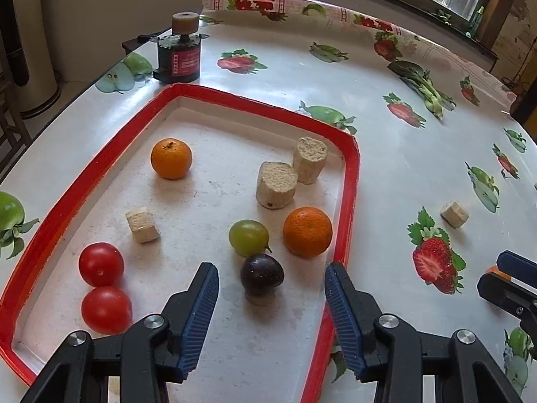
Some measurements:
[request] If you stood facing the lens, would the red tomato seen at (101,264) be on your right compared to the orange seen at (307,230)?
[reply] Yes
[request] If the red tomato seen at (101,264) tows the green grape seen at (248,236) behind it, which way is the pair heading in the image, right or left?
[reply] Left
